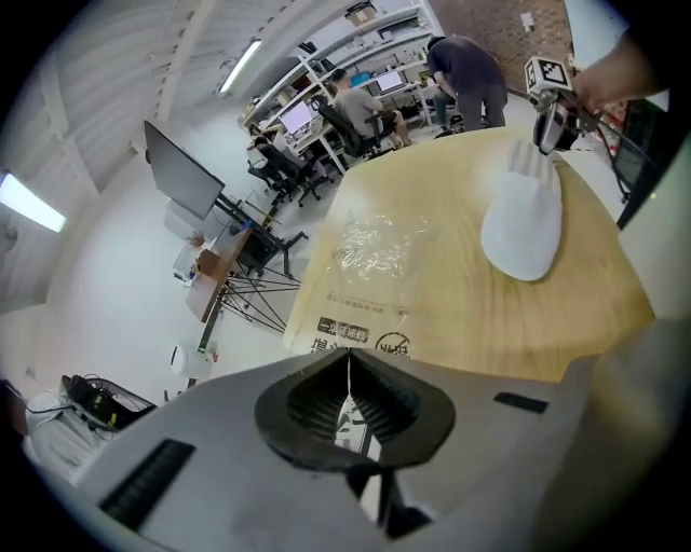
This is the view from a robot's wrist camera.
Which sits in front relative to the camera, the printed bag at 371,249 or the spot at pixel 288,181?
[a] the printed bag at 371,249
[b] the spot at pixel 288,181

a

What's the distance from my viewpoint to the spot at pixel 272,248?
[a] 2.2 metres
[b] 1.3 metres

a

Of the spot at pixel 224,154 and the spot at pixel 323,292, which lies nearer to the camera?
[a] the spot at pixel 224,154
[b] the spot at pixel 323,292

b

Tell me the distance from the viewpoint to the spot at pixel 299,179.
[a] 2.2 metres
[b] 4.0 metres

a

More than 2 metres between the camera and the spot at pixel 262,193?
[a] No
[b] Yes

b

